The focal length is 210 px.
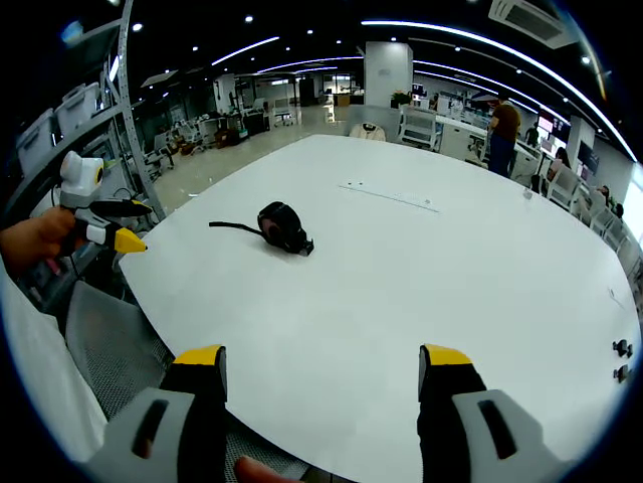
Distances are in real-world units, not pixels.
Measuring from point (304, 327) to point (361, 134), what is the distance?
1.60 metres

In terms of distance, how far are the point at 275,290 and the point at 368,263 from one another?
167 mm

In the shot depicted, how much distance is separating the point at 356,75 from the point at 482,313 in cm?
659.7

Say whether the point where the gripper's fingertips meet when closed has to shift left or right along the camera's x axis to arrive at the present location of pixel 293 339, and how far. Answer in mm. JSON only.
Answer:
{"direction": "left", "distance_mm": 48}

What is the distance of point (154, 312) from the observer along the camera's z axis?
295 mm

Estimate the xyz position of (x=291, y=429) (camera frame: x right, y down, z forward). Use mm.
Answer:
(-40, 213, 181)

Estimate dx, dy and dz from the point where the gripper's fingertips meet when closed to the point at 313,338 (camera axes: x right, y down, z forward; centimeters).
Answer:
(-2.0, 6.3, 14.9)

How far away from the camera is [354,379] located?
0.749 ft

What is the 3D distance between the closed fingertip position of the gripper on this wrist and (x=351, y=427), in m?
0.16

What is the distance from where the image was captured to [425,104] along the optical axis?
411.8cm

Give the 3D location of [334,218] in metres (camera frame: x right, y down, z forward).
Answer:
(0.019, -0.066, 0.477)

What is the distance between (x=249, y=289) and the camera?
0.34 meters

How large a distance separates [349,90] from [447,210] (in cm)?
625.3

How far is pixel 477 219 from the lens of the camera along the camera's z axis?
469mm

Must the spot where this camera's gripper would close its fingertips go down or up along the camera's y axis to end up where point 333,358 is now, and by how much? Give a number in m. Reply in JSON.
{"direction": "down", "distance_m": 0.083}

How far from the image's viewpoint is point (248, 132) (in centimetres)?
424.9

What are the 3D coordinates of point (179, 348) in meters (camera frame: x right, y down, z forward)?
(-0.231, 0.159, 0.250)

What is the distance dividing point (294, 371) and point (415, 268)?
0.871 ft

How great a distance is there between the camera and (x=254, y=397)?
20.9 cm

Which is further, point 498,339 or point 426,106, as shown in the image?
point 426,106

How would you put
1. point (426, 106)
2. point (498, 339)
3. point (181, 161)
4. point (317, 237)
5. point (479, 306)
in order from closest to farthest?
point (498, 339), point (479, 306), point (317, 237), point (181, 161), point (426, 106)

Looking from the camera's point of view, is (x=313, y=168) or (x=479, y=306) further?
(x=313, y=168)

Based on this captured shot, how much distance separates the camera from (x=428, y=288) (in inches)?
12.84

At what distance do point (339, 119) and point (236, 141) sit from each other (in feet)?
8.70

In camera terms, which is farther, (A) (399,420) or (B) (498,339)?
(B) (498,339)

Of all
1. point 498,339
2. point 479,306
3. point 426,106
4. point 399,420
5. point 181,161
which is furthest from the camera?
point 426,106

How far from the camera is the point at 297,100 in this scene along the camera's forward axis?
16.956ft
